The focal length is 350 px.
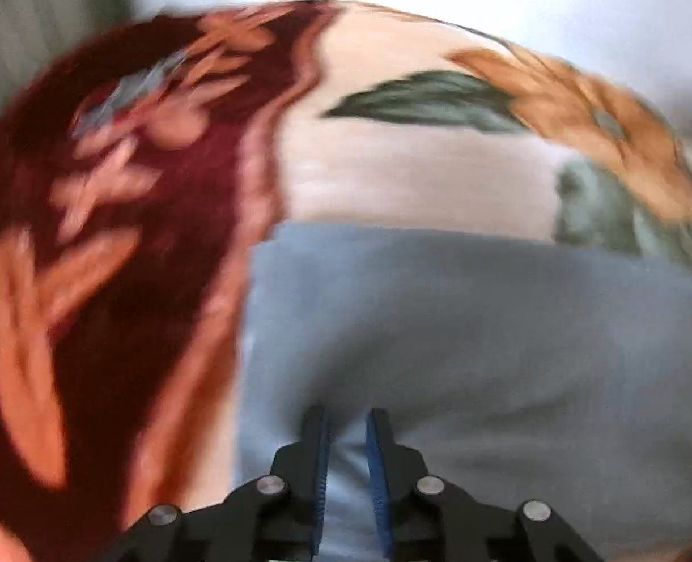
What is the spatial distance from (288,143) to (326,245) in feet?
0.374

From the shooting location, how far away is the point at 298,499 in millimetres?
70

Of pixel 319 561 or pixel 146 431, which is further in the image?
pixel 146 431

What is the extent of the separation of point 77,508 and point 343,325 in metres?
0.143

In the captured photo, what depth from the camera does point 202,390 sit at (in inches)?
4.91

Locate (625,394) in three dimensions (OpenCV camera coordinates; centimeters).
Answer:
(13.5, 4.8, 11.9)

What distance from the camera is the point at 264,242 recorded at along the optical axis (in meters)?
0.171

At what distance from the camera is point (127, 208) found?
0.189 meters

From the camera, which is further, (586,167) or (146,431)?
(586,167)

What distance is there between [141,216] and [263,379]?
13.5 cm

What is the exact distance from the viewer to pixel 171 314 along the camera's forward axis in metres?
0.144

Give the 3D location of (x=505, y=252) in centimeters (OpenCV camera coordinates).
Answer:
(7.7, -1.6, 15.7)

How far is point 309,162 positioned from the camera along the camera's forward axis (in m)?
0.216

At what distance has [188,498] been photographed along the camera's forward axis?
3.94 inches

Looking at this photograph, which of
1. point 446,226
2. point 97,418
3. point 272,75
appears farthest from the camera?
point 272,75

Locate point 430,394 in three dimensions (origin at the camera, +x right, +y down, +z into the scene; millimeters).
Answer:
(33, 43, 125)

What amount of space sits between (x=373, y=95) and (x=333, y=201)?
17.4 cm

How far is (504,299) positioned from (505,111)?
285mm

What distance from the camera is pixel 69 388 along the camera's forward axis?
0.117 metres

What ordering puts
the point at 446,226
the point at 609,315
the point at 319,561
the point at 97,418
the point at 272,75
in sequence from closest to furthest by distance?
the point at 319,561 < the point at 97,418 < the point at 609,315 < the point at 446,226 < the point at 272,75

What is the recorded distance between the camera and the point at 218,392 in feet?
0.410

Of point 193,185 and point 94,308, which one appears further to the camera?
point 193,185

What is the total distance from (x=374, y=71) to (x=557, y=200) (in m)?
0.250
